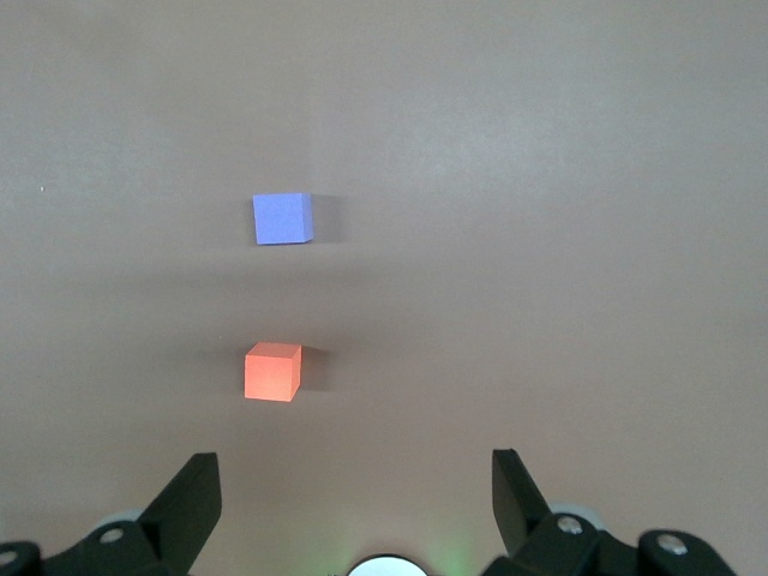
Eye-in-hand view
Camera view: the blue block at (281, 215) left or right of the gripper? left
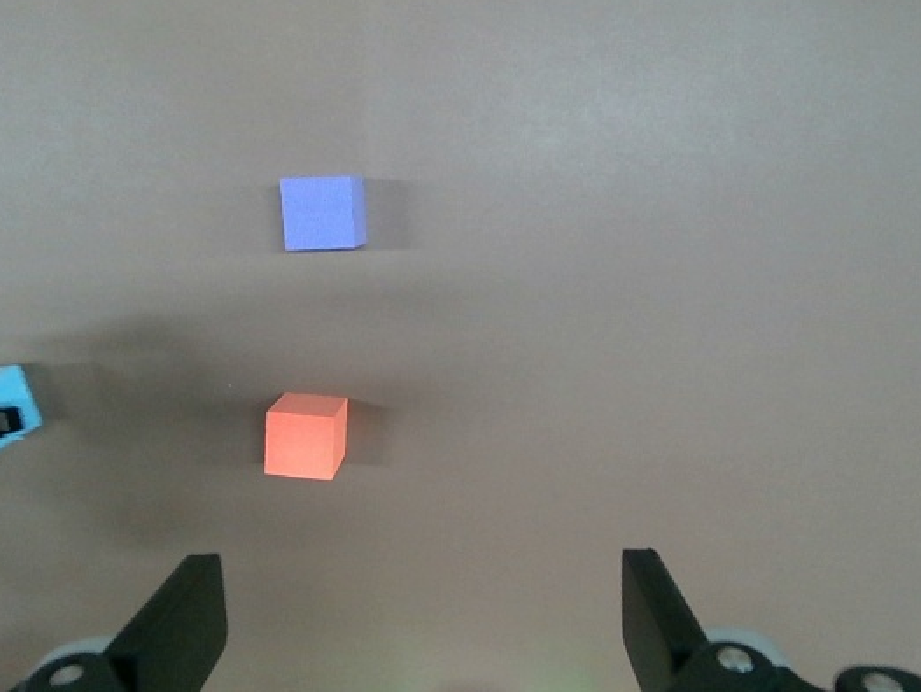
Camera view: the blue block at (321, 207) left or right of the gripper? left
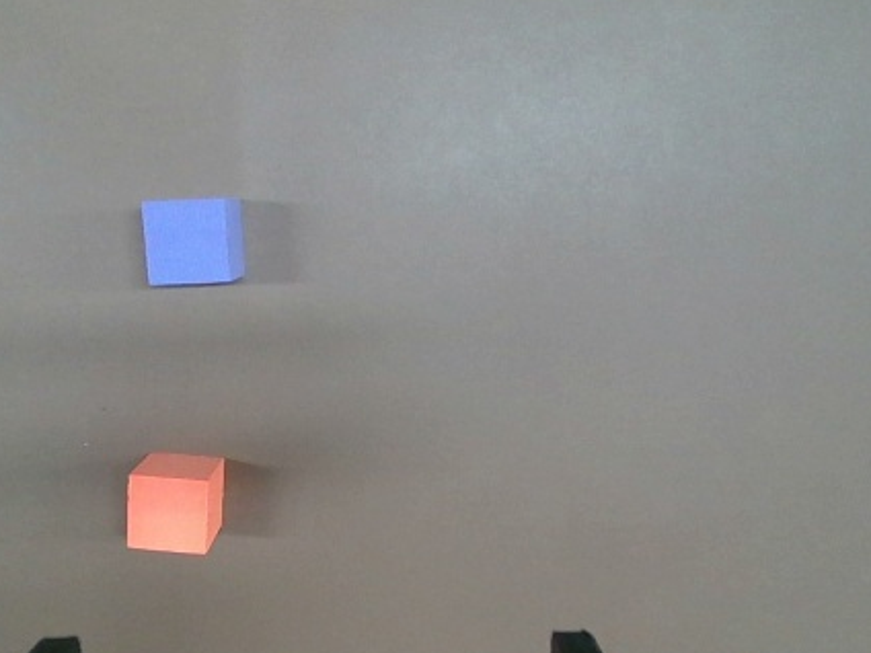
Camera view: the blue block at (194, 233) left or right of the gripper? left
